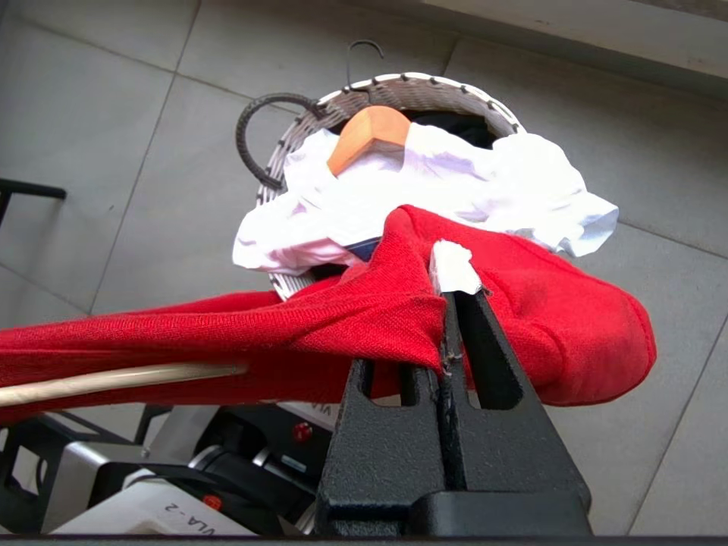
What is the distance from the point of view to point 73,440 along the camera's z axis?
1.887 ft

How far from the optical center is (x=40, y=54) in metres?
1.303

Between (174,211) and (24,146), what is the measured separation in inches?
20.46

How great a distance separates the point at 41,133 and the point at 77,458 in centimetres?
105.2

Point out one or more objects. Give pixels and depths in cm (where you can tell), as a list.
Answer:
- wooden hanger [370,133]
- laundry basket [423,85]: 61.3 cm

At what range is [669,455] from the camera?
2.601ft

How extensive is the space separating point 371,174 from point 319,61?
0.517 metres

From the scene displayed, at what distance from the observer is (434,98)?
633 millimetres

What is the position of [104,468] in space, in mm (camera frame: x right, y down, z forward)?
(-291, 219, 557)

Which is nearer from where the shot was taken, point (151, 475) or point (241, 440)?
point (151, 475)

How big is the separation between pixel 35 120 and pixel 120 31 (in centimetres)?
33.4

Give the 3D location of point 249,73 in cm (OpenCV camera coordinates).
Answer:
(-25.0, -43.8, 108.9)

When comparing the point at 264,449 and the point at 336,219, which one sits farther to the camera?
the point at 264,449

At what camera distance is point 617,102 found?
84.2 centimetres

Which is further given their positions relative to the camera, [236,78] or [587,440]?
[236,78]

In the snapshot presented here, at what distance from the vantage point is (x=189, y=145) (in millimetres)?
1136

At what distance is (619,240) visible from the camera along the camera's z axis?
833 mm

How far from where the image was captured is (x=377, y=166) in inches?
25.11
